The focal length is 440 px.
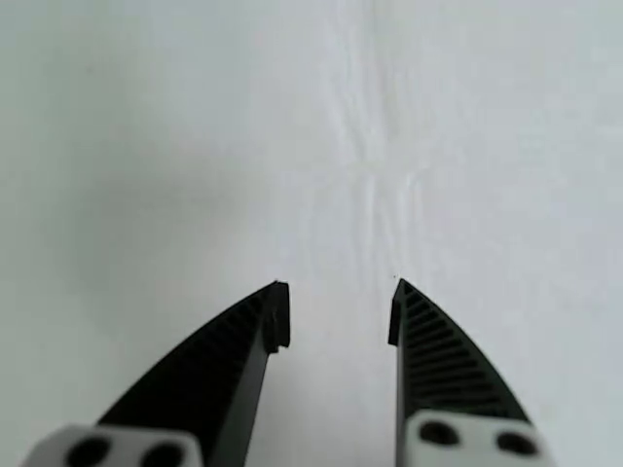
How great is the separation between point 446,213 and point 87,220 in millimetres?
201

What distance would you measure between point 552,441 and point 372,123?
0.19 metres

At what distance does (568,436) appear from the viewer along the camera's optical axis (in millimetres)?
224

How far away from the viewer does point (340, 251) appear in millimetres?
234

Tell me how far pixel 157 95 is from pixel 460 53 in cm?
15.6

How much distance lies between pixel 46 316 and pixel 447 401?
26.7 cm

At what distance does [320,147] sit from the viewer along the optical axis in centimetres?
22.8

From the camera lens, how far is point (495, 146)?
21.2 centimetres

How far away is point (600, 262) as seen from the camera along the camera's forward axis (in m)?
0.21

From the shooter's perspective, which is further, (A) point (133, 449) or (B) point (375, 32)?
(B) point (375, 32)

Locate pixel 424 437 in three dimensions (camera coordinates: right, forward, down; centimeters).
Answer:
(2.1, 7.6, 3.6)

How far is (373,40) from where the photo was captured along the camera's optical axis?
0.22m

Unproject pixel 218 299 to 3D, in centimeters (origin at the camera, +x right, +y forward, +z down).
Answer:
(-4.7, 25.2, 4.1)

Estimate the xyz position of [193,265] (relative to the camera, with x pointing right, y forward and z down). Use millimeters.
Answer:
(-61, 252, 21)

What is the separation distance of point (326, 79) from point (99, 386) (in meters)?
0.23

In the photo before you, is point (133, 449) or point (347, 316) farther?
point (347, 316)

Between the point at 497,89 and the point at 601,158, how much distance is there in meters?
0.06

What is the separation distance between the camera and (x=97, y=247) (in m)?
0.26

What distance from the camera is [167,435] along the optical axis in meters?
0.07

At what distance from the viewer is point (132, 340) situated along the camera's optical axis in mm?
266

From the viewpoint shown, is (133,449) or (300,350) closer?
(133,449)
